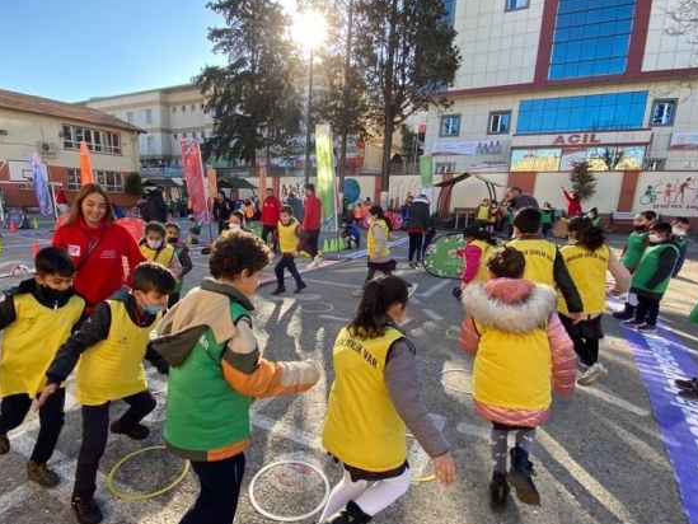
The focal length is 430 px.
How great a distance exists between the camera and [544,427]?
3.92m

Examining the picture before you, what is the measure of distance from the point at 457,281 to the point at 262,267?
878 cm

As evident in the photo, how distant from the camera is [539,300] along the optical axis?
2.73m

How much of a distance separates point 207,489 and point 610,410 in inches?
159

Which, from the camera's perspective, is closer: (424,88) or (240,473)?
(240,473)

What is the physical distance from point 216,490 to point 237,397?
1.48ft

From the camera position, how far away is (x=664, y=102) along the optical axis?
2889 centimetres

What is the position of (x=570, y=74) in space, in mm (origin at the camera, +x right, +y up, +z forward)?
(14245, 12157, 30515)

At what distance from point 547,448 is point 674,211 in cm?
2323

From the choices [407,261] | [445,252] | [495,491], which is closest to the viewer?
[495,491]

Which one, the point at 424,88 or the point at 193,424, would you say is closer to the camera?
the point at 193,424

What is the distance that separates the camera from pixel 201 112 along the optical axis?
2000 inches

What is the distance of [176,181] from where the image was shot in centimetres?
3914

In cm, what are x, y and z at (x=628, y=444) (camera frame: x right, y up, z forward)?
(232, -154, 378)

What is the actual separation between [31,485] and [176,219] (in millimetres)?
28785

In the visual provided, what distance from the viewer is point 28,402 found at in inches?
104

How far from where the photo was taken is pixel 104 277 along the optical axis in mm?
3346

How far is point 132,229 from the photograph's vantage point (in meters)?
9.29

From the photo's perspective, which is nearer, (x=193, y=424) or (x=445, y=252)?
(x=193, y=424)

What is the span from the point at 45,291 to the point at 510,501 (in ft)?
11.0

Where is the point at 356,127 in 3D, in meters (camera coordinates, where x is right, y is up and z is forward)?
(0.29, 7.53, 24.96)

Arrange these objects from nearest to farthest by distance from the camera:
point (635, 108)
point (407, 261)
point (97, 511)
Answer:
point (97, 511), point (407, 261), point (635, 108)

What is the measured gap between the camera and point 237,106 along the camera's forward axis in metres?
36.0
